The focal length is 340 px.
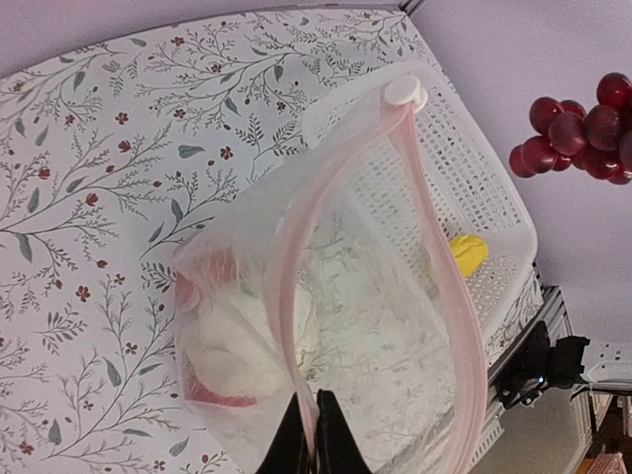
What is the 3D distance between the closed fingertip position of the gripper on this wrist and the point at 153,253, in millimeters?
305

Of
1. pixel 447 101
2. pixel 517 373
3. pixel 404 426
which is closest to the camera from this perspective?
pixel 404 426

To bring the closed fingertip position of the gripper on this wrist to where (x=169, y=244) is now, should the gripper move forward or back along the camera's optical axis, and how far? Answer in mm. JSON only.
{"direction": "forward", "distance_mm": 257}

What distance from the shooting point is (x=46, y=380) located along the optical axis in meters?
0.263

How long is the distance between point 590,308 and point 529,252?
0.365 m

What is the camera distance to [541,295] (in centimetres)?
59.8

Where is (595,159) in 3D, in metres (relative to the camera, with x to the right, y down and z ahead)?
(0.138, -0.036, 0.122)

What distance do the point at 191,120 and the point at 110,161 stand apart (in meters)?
0.112

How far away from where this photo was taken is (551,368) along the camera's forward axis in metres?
0.448

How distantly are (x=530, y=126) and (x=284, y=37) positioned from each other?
50.1 centimetres

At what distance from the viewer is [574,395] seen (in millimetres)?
604

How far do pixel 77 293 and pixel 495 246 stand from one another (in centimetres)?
59.3

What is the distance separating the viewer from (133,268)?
0.330m

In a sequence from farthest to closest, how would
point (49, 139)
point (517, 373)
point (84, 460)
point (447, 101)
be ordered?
point (517, 373), point (447, 101), point (49, 139), point (84, 460)

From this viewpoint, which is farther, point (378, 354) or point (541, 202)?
point (541, 202)

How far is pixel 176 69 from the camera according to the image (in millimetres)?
392

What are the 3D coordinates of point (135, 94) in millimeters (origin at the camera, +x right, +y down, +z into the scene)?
(-226, -177, 365)

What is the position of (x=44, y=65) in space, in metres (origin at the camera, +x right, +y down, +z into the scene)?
(-0.365, -0.228, 0.318)

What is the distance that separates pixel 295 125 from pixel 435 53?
1.501 feet

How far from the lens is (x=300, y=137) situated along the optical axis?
17.43 inches

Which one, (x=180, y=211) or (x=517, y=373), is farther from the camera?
(x=517, y=373)

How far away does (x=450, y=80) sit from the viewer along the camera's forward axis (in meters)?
0.664

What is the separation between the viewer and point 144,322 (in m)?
0.323

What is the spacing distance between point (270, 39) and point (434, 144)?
0.310m

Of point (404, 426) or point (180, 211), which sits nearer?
point (180, 211)

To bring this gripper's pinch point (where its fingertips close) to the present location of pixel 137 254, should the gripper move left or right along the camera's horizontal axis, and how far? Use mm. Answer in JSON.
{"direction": "left", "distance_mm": 192}

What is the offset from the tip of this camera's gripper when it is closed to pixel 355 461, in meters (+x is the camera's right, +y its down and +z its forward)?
(0.008, -0.004, -0.035)
